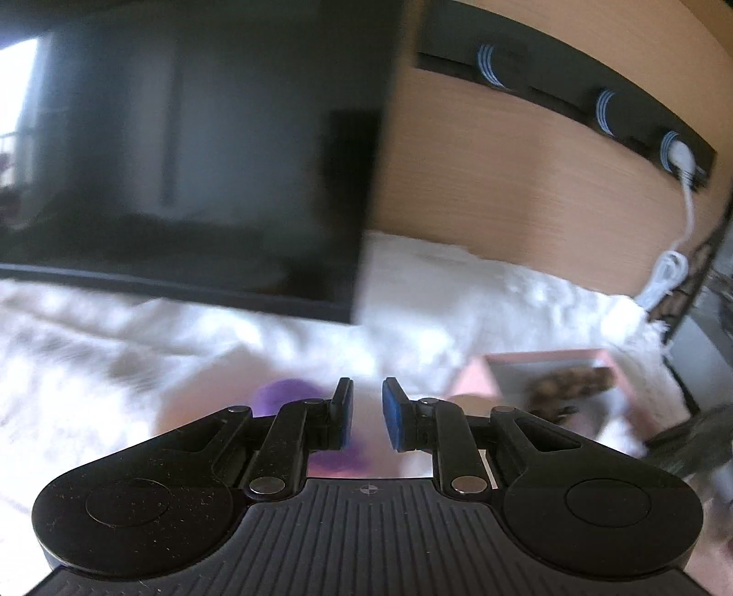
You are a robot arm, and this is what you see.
Question: How far from the camera would you say the dark monitor at x=183, y=151 is?
Answer: 192 millimetres.

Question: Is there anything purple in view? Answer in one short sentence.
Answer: Yes, there is a purple object behind the gripper.

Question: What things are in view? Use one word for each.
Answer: monitor, cloth, box, plug, cable, sockets, gripper

Question: What's the depth of the box at x=550, y=358 in this frame?
Answer: 305 millimetres.

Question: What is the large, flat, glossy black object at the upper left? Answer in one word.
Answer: monitor

Question: please estimate depth for the white blanket at x=458, y=284
Answer: 346 millimetres.

Question: How far from the camera would you say the point at x=286, y=383 is?
Answer: 283 millimetres.

